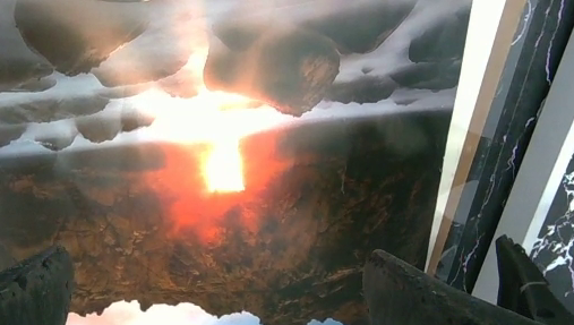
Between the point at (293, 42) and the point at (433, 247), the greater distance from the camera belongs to the point at (433, 247).
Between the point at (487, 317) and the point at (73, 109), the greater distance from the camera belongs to the point at (73, 109).
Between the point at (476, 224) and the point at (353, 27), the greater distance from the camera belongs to the point at (476, 224).
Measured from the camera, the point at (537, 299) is 27.3 centimeters away.
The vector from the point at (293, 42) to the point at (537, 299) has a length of 18.8 centimeters.
